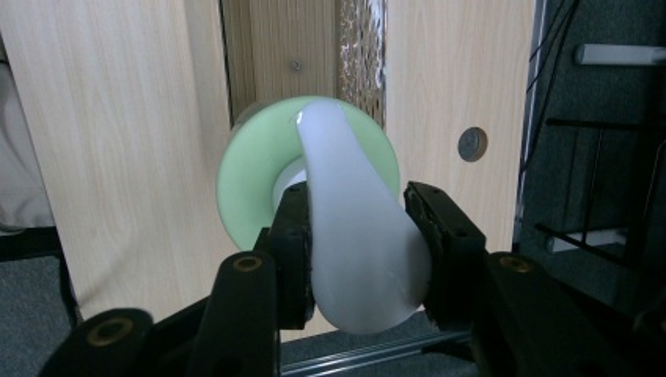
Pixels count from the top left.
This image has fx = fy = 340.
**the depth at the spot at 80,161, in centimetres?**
35.3

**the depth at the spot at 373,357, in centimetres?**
131.7

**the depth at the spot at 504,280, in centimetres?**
6.7

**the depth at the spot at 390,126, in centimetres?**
43.9

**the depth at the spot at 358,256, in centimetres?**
8.4

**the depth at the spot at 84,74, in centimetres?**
33.6

